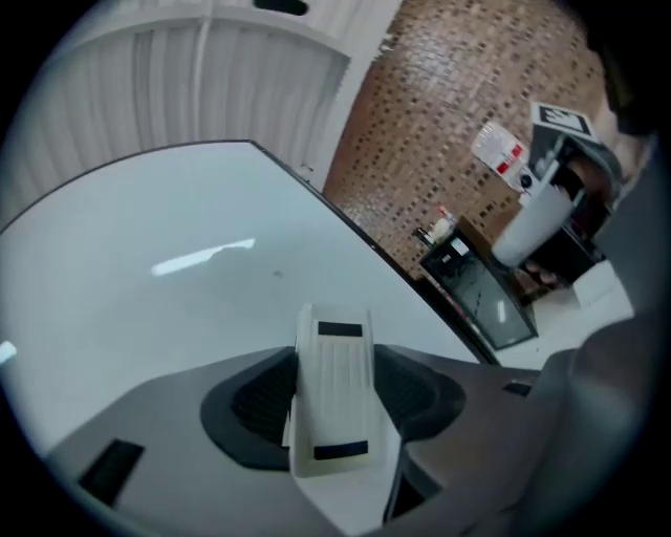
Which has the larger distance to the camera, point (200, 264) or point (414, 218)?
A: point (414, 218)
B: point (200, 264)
A
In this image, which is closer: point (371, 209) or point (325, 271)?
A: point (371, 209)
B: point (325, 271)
B
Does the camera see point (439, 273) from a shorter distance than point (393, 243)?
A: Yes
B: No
A
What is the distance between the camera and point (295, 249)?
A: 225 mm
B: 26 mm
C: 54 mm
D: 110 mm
A
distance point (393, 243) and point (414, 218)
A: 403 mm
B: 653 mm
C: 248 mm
A
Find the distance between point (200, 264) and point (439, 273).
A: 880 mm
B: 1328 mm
B
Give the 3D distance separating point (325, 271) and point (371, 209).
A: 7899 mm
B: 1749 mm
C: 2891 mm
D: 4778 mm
B
